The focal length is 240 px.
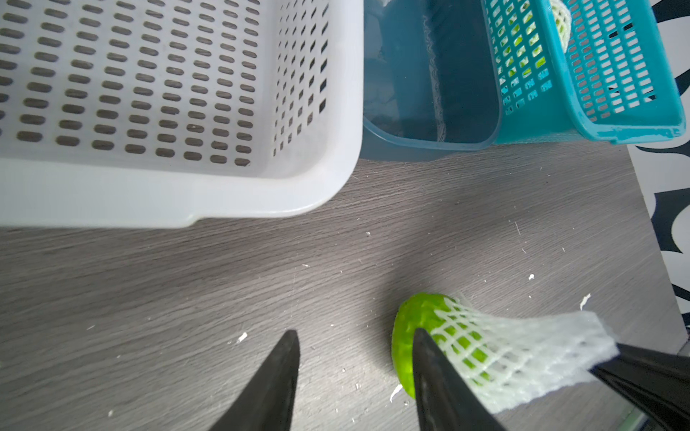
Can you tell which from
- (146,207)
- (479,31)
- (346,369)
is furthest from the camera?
(479,31)

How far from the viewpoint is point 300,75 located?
0.485 ft

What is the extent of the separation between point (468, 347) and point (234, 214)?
0.501 ft

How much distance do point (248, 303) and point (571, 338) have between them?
199mm

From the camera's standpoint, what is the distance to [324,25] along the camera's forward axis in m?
0.13

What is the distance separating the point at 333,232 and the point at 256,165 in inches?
3.08

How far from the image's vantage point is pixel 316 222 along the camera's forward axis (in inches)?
7.86

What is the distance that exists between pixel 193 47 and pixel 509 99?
0.925ft

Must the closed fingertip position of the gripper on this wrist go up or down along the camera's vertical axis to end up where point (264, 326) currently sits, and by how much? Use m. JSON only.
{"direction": "down", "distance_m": 0.029}

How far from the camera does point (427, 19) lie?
28.2 cm

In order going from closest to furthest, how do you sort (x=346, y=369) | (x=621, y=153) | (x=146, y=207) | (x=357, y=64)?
(x=146, y=207)
(x=357, y=64)
(x=346, y=369)
(x=621, y=153)

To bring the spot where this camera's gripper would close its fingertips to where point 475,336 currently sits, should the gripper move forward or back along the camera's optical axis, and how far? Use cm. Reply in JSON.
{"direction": "forward", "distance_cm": 5.7}

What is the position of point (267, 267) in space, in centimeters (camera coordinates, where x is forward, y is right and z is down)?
(17.9, -6.2, 4.2)

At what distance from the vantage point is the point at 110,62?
15.9 centimetres

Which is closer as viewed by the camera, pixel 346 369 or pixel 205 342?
pixel 205 342

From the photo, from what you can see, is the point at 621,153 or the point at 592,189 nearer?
the point at 592,189

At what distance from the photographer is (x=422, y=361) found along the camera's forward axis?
0.08m

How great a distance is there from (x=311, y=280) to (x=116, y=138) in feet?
0.52

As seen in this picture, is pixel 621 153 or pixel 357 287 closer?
pixel 357 287

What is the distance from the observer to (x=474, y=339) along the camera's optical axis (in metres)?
0.15

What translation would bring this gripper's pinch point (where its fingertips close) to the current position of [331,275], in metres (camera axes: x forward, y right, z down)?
(0.102, -0.016, 0.002)

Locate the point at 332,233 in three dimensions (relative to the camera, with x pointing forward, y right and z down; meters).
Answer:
(0.203, -0.016, 0.021)

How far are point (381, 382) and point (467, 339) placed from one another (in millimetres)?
89

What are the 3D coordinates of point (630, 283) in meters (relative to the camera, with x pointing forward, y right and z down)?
(0.385, 0.447, 0.115)

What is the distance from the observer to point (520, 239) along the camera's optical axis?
29.7 cm

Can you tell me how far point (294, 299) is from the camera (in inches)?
7.20

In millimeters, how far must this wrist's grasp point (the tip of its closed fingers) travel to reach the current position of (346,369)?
117
